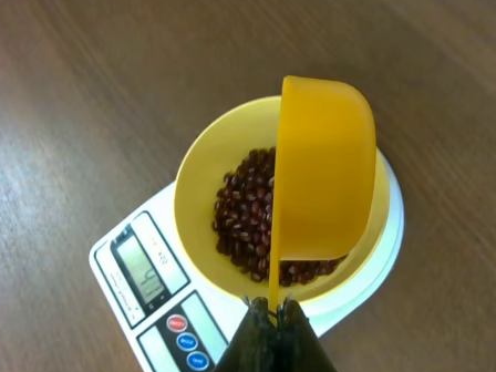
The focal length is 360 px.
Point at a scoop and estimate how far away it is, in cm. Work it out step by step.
Location: (326, 147)
Endpoints: (273, 193), (370, 198)
Span in the image = √((370 − 273)² + (198 − 193)²) = 97 px
Real span ≈ 2.9 cm
Depth = focal length × real span ÷ span in the image = 360 × 2.9 ÷ 97 = 10.8 cm
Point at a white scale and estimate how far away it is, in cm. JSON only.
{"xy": [178, 318], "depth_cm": 24.7}
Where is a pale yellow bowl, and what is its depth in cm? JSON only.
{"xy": [243, 131], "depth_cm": 23.0}
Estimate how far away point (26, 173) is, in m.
0.327
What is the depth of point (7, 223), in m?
0.313
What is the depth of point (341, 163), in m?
0.101
